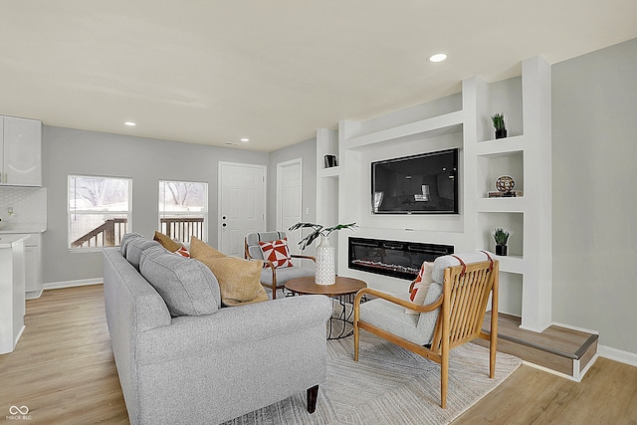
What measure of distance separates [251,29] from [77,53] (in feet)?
5.07

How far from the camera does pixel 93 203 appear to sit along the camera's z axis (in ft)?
18.1

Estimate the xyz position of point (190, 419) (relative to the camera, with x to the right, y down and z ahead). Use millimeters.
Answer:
(-566, 917, 1494)

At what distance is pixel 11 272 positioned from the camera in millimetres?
2676

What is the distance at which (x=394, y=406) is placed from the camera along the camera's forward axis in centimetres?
200

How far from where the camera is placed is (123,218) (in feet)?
18.8

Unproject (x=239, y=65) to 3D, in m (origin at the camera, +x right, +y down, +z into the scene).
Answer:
(-0.71, -1.33, 3.04)

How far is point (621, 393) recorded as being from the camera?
2.19 meters

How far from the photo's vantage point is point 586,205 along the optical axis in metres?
2.85

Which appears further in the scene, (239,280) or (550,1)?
(550,1)

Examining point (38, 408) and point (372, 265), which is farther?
point (372, 265)

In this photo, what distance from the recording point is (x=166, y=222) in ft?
20.0

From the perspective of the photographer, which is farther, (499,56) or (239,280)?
(499,56)

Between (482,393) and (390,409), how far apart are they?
2.10 ft

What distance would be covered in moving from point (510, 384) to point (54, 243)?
19.8 ft

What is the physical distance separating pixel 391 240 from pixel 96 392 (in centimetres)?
325

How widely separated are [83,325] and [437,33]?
4215mm

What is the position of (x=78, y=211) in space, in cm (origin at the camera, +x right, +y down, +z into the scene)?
(-383, -2, 538)

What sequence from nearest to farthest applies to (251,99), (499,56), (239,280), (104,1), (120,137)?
(239,280) → (104,1) → (499,56) → (251,99) → (120,137)

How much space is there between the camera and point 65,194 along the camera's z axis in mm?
5176

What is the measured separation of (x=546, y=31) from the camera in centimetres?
249

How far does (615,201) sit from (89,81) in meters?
4.88

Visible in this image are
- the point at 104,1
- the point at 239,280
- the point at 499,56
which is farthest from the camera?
the point at 499,56
